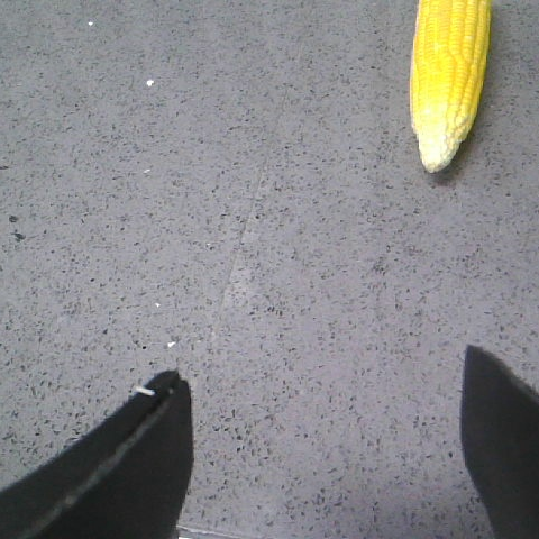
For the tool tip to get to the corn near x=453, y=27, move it 8.1 cm to the right, 8.3 cm up and 29.0 cm forward.
